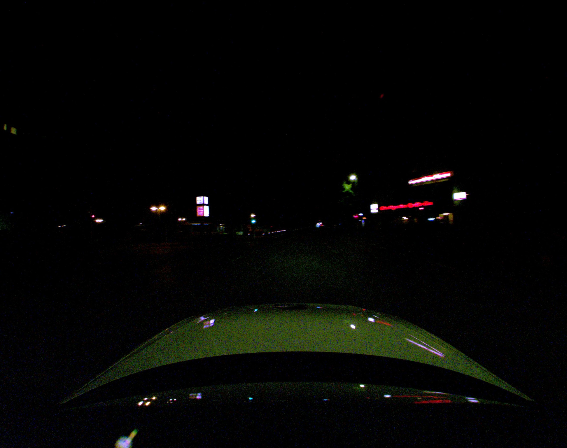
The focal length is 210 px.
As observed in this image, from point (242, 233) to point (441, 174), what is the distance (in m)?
33.0

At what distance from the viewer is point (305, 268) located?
24.8 feet

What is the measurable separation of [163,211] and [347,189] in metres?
24.0

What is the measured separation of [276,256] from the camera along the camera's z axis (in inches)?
421

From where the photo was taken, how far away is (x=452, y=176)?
24516 mm

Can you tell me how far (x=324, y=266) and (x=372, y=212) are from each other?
3487 centimetres

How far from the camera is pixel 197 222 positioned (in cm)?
4660

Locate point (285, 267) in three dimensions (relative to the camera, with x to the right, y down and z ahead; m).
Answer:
(-0.08, 1.65, 7.85)

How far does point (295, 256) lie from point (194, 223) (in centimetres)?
4121

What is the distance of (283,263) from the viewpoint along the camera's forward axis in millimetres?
8826

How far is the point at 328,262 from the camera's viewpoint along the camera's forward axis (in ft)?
29.0

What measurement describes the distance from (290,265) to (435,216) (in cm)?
2817

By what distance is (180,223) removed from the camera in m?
45.6

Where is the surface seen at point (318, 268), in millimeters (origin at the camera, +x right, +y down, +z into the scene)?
(1125, 1615, 7675)

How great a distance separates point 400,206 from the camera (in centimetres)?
2979

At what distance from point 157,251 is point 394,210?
29223 mm

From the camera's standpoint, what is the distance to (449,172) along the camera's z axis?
2455cm

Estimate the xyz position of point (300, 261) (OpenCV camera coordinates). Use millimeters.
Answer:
(534, 1646, 9063)
